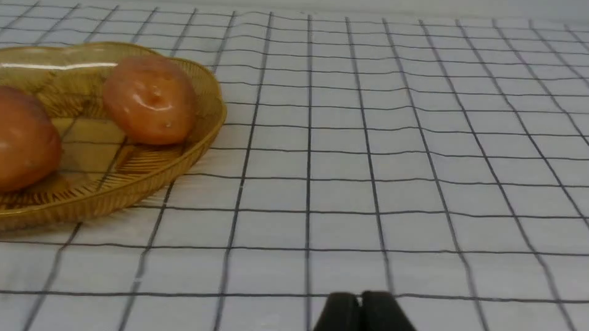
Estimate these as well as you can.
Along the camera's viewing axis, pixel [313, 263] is 0.34 m out.
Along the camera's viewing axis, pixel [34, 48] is 0.51 m out.
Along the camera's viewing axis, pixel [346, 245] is 0.36 m out.
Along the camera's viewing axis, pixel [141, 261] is 0.34 m out.
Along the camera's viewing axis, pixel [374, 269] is 0.34 m out.
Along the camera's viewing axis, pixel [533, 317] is 0.31 m out.
